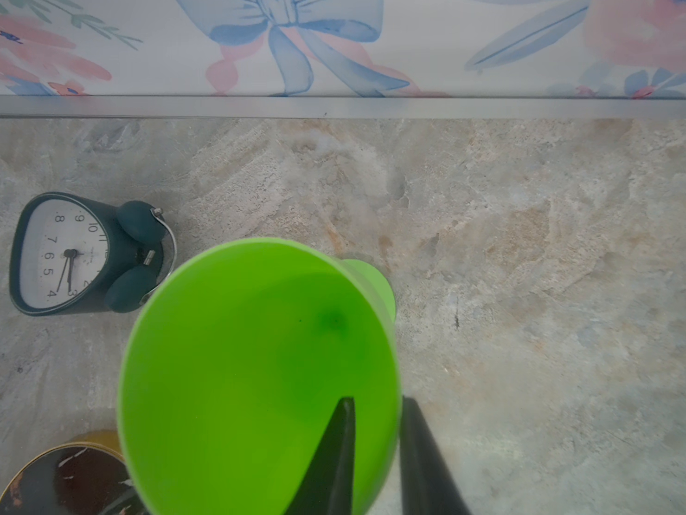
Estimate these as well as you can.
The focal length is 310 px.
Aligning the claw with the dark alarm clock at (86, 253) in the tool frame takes 8.4 in to the left and 1.1 in down.
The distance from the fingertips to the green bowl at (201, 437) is 2.4 in.
